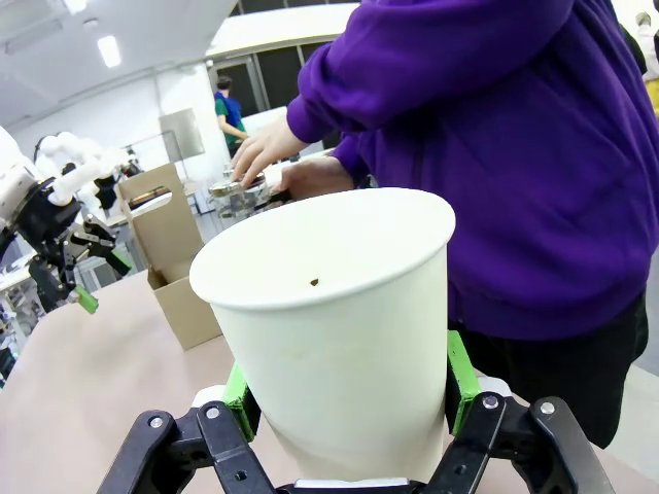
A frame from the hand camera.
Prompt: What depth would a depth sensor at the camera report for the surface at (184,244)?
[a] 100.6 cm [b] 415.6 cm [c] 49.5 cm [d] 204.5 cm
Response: c

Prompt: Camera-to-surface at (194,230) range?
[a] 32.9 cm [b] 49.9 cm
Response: b

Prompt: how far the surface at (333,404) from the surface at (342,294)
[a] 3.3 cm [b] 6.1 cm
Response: a

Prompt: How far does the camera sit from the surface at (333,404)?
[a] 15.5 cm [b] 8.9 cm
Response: b

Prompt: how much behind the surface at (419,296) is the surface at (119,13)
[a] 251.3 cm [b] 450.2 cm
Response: a

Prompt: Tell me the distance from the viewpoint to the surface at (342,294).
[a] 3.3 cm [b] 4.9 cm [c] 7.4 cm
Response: c

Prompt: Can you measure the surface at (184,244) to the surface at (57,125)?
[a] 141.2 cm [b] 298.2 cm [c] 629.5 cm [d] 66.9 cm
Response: c

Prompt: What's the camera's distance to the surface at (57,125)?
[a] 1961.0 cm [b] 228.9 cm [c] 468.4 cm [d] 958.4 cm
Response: c

